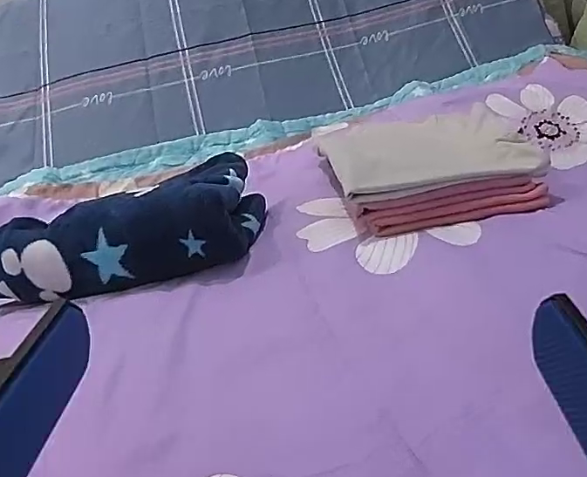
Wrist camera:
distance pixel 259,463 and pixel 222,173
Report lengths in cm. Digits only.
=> 36.4
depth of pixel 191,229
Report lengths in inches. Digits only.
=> 20.2
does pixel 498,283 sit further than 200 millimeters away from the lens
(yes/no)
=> Yes
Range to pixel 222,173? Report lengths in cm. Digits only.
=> 61.3
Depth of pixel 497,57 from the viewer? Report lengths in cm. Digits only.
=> 111.9
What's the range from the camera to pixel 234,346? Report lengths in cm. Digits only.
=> 43.5
